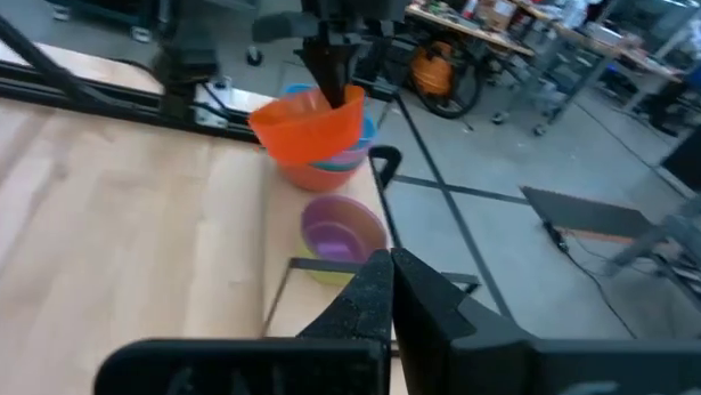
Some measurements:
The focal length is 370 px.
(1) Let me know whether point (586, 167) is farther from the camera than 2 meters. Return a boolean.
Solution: True
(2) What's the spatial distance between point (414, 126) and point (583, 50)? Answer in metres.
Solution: 2.00
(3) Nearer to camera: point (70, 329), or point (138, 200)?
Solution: point (70, 329)
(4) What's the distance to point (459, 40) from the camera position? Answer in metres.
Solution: 3.19
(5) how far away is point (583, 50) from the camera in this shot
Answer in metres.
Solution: 3.52
